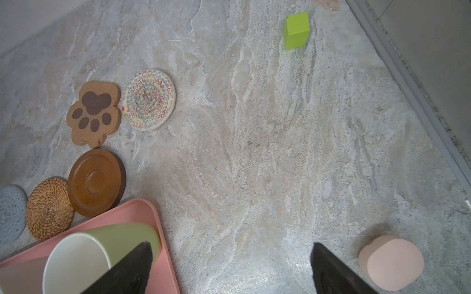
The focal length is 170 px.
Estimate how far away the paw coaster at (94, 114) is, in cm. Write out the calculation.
True span ≈ 12.3 cm
Opposite edges: (91, 147), (97, 81)
Span in the image = √((97 - 91)² + (147 - 81)²) = 66 px
Depth = focal length × true span / span in the image = 170 × 12.3 / 66 = 31.7 cm
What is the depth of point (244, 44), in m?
0.285
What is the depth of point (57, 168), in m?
0.323
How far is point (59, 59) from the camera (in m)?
0.363
